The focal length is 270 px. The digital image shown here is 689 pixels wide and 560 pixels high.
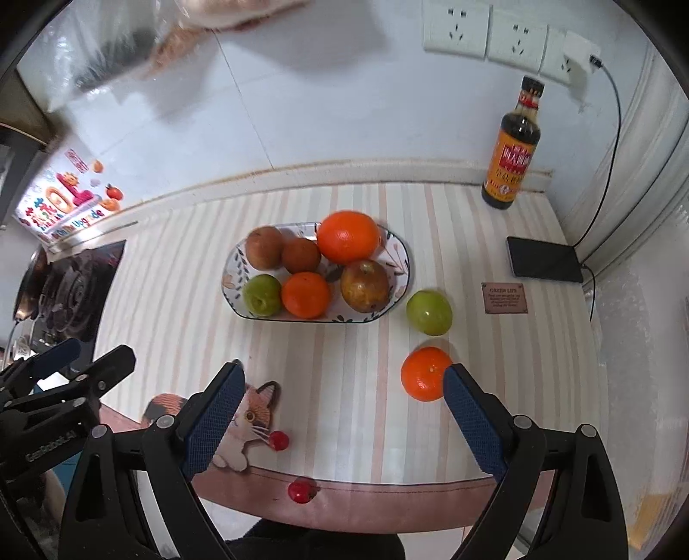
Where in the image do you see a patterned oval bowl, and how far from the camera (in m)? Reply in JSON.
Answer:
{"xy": [402, 269], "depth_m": 0.354}

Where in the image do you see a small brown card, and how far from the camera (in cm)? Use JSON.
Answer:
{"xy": [504, 297], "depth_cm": 34.1}

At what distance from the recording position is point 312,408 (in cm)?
31.9

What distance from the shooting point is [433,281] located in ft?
1.204

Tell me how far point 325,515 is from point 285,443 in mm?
117

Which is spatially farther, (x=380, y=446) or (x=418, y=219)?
(x=418, y=219)

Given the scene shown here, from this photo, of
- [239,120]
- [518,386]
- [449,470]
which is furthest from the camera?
[239,120]

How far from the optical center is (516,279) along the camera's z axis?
1.142ft

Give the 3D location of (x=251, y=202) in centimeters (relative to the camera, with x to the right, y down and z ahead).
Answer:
(-18.1, -18.0, 48.6)

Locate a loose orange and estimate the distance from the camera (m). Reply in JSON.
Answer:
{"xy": [424, 373], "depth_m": 0.275}

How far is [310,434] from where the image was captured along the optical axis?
0.305m

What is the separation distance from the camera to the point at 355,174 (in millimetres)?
445

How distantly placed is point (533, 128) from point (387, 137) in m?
0.237

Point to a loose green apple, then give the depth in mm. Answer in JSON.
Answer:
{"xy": [429, 312], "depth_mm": 304}

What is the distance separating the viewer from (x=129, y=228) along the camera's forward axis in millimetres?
540

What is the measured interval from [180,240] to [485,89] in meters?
0.618

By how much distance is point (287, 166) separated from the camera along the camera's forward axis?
0.446 m

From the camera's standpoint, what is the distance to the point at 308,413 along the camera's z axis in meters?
0.317

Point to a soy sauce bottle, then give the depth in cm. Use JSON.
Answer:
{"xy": [512, 151], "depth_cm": 29.0}

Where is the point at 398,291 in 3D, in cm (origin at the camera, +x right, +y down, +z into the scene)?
(7.3, -0.2, 34.1)

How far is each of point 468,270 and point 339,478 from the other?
340 mm

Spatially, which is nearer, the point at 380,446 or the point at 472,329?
the point at 380,446
